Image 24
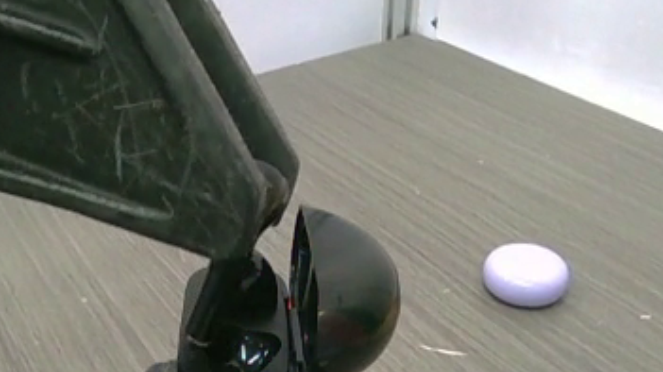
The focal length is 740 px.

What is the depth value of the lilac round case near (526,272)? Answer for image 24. 43.3 cm
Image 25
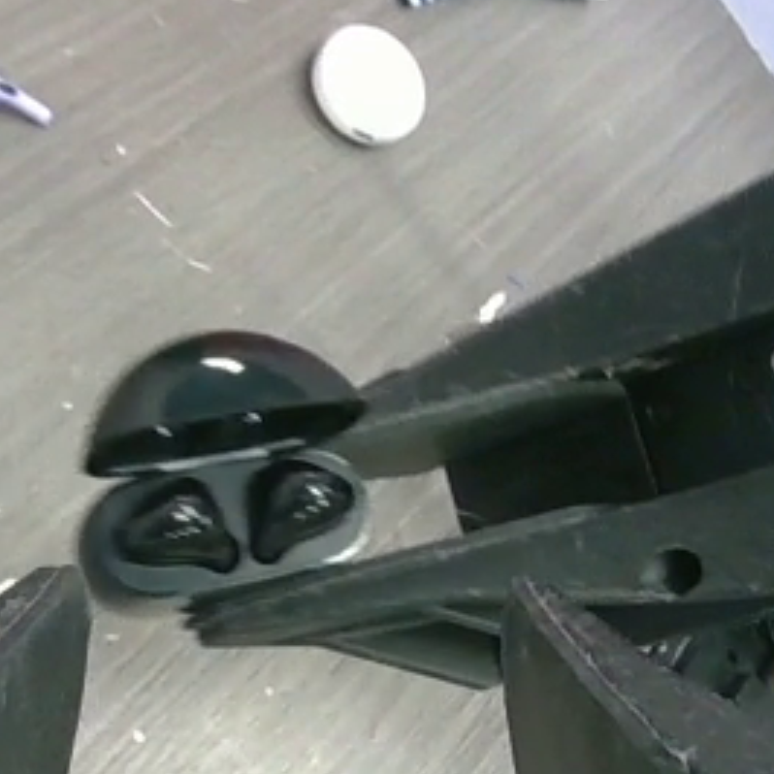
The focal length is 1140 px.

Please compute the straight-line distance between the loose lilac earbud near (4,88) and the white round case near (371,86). 15.3 cm
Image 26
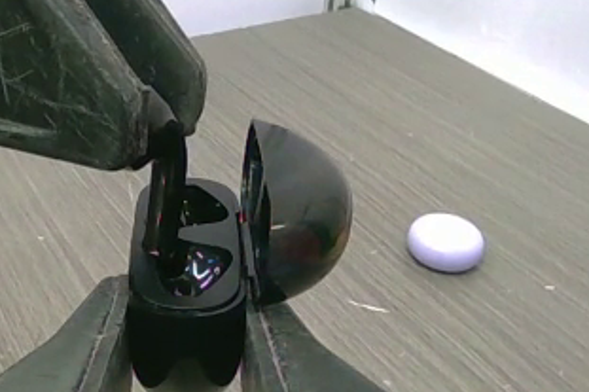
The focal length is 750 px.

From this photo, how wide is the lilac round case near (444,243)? 4.9 cm
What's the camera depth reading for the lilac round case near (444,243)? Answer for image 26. 48.0 cm
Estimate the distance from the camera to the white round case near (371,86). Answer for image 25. 46.9 cm
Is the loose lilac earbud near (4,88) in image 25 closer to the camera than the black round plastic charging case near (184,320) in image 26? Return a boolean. False
